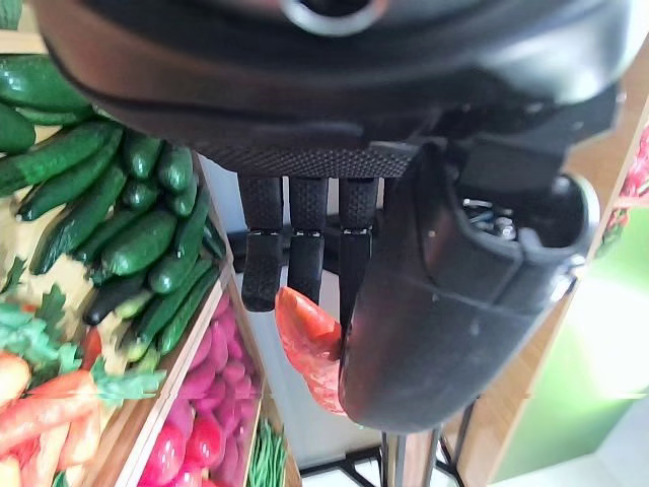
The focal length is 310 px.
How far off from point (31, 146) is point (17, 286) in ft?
0.44

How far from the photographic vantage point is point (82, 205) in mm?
346

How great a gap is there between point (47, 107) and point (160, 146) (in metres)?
0.14

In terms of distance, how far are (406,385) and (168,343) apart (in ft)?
1.51

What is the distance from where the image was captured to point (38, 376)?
0.26 meters

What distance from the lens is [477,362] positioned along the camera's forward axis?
62 millimetres

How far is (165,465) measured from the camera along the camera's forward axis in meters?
0.39

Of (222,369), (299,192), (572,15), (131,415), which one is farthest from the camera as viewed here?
(222,369)

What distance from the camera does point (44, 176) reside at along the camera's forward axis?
296 mm

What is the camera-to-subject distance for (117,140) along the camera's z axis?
39.6 centimetres

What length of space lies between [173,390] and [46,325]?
21.2cm

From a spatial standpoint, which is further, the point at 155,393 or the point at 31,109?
the point at 155,393

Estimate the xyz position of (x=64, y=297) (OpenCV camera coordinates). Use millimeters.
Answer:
(-286, 44, 316)

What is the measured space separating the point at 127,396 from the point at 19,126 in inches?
10.59

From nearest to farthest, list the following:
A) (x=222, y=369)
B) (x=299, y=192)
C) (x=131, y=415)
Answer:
1. (x=299, y=192)
2. (x=131, y=415)
3. (x=222, y=369)

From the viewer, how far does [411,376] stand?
7.0cm

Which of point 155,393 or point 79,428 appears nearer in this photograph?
point 79,428

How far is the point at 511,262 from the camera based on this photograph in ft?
0.15

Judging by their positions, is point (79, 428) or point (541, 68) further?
point (79, 428)

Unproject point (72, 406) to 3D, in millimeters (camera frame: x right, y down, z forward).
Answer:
(-241, 136, 273)

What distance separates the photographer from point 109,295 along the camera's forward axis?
376mm

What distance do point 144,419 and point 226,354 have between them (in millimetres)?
256

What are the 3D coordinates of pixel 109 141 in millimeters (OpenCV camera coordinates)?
(-292, -142, 386)
